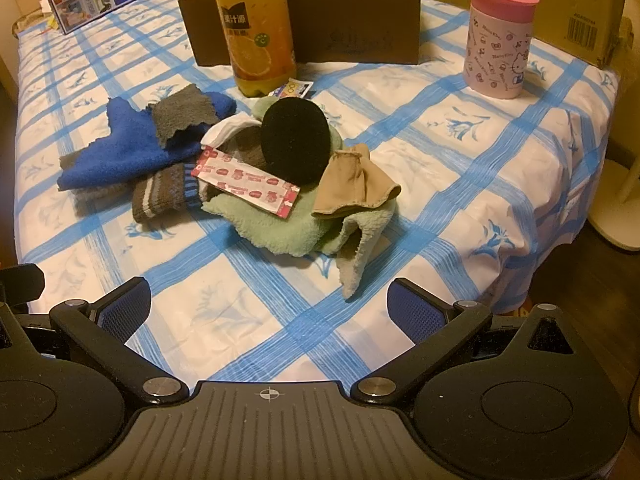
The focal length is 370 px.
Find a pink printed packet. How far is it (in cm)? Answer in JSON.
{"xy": [219, 169], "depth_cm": 31.0}
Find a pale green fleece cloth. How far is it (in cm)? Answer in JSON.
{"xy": [349, 238], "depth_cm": 27.2}
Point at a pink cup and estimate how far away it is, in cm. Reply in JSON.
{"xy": [502, 7], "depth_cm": 30.7}
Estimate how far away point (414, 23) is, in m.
0.42
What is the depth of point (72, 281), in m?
0.31
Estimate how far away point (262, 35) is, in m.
0.41
